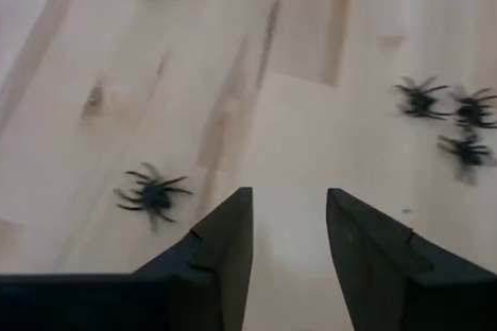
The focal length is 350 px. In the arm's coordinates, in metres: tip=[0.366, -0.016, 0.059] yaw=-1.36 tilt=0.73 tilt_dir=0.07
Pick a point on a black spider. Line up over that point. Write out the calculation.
Black spider: at (416, 108)
Spot straight below the gripper: (265, 229)
Error right in the image ≈ 0.091 m
Error up in the image ≈ 0.070 m
Image right, in the arm's axes = (cos(yaw), sin(yaw)) = (cos(-1.36), sin(-1.36)) = (0.209, -0.978)
Image up, in the arm's axes = (-sin(yaw), cos(yaw)) = (0.978, 0.209)
Move = error right · image right + error up · image up = 0.091 · (0.209, -0.978) + 0.070 · (0.978, 0.209) = (0.087, -0.074) m
New position = tip + move = (0.366, -0.016) + (0.087, -0.074) = (0.453, -0.090) m
Length of the move = √(0.087² + (-0.074)²) = 0.114 m
Lined up to begin with (within 0.02 m)? 0.114 ≥ 0.02, so no
